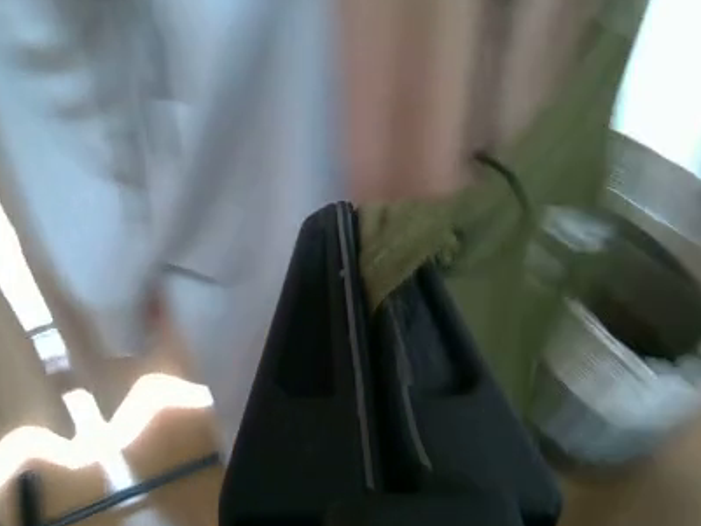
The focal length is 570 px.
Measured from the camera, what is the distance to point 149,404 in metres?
1.120

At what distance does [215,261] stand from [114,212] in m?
0.117

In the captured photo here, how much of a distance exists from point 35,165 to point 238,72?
0.300 metres

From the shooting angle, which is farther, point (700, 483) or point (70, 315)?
point (700, 483)

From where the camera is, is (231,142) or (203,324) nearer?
(231,142)

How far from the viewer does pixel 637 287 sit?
1137 millimetres

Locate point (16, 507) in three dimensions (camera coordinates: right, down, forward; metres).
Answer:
(-0.583, 0.428, 0.958)

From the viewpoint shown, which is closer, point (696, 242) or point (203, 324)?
point (203, 324)

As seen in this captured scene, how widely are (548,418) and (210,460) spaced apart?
1.971ft

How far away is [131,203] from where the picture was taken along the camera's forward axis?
0.544 m

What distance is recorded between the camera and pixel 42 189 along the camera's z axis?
57.5 centimetres

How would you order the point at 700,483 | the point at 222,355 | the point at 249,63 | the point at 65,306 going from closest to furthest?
1. the point at 249,63
2. the point at 222,355
3. the point at 65,306
4. the point at 700,483

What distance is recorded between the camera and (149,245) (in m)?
0.550

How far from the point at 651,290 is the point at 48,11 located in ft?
3.530

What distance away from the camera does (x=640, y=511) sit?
3.381 ft

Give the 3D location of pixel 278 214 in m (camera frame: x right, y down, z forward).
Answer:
(-0.063, -0.043, 0.495)

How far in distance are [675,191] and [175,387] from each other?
0.996 meters

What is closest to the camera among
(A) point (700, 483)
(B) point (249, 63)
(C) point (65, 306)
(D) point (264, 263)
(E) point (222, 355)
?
(B) point (249, 63)

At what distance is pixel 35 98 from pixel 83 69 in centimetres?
7.9

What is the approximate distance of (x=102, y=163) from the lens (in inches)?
21.25

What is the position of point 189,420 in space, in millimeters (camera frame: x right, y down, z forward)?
(-318, 310, 1112)

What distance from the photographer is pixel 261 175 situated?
0.470 metres

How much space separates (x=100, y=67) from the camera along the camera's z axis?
0.475 m
